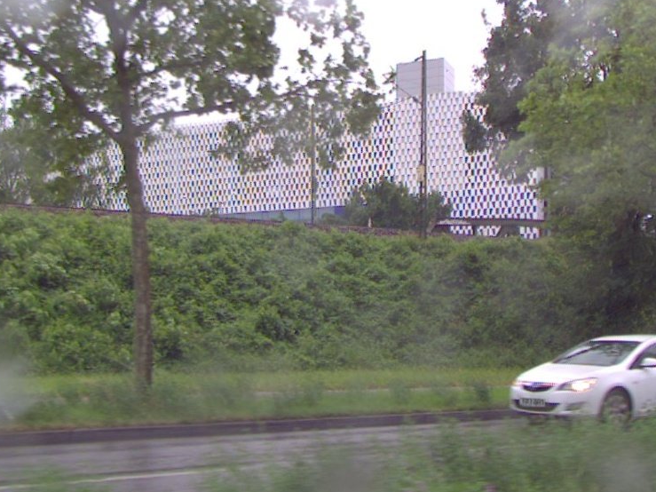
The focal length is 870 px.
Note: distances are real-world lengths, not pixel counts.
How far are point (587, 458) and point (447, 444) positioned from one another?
39.5 inches

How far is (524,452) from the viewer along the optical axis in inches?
258

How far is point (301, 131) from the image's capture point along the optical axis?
1501 cm

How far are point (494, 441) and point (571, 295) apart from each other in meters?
29.9

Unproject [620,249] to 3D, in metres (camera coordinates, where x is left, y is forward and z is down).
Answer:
(-11.45, 34.80, 0.15)

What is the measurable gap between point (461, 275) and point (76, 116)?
24814 mm

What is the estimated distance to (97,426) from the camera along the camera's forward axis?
38.0ft

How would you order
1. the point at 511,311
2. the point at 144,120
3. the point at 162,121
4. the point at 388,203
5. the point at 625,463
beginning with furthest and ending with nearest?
1. the point at 388,203
2. the point at 511,311
3. the point at 162,121
4. the point at 144,120
5. the point at 625,463

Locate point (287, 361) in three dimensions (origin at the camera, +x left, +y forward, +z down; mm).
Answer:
(1310, 27690, 3524)

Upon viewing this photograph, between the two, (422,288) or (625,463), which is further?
(422,288)

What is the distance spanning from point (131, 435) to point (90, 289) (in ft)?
53.6

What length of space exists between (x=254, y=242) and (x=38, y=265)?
8.59m

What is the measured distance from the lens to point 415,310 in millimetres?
34207

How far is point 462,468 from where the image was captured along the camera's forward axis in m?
5.38

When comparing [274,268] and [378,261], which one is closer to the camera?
[274,268]

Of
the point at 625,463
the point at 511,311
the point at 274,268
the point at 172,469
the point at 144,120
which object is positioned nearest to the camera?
the point at 625,463

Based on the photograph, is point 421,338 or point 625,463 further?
point 421,338

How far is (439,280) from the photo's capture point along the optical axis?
121 ft

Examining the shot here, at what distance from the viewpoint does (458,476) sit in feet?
21.3

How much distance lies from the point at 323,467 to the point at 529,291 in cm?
3466

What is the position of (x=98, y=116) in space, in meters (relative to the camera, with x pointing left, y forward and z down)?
(3.69, 14.07, -1.98)

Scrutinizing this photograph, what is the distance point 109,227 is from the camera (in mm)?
31632

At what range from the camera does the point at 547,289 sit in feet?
126
